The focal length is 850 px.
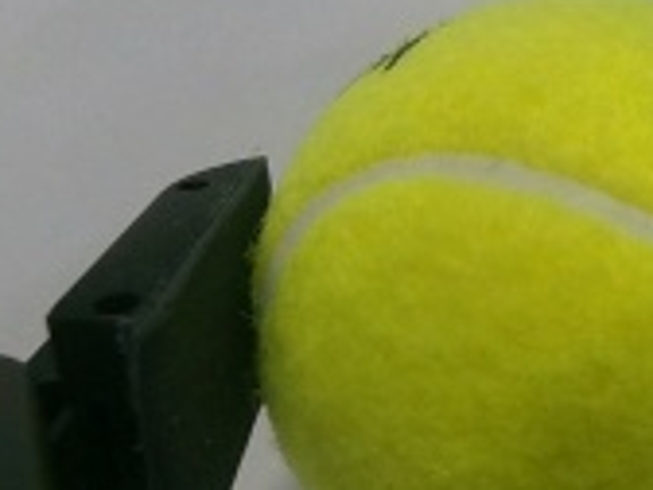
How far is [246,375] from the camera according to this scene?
10.1cm

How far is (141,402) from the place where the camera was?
0.08 metres

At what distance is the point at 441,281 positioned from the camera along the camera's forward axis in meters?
0.08

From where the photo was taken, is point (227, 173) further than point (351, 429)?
Yes

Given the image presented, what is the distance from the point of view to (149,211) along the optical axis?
10.1 centimetres

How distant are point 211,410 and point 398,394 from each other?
0.02 metres

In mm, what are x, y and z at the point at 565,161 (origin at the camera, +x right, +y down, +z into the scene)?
(21, -7, 73)

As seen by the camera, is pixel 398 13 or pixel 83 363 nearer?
pixel 83 363

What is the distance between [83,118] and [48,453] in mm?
104

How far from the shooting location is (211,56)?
0.17 metres

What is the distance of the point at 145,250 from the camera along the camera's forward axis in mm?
92

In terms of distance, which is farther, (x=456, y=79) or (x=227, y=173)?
(x=227, y=173)

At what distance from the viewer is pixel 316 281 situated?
0.279 feet

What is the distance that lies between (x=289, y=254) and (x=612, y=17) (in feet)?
0.13

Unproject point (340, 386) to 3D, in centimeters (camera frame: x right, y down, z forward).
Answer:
(0.2, 1.4, 8.3)

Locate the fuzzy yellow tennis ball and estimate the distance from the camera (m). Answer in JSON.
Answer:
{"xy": [573, 309], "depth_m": 0.071}

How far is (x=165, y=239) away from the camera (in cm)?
9.4
